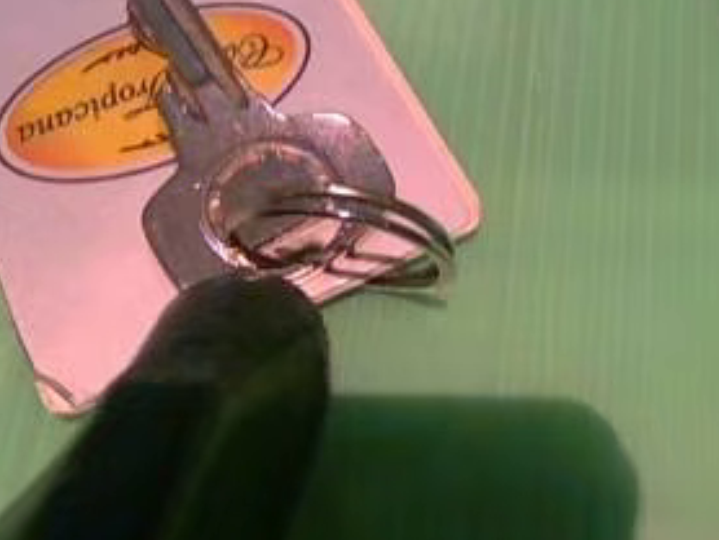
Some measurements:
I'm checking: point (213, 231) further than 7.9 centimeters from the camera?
yes
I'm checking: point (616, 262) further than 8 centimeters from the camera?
yes
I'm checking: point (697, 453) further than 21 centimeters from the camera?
no
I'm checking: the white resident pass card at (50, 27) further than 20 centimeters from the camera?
no
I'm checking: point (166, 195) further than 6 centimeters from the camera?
yes
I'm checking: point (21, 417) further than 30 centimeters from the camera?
no
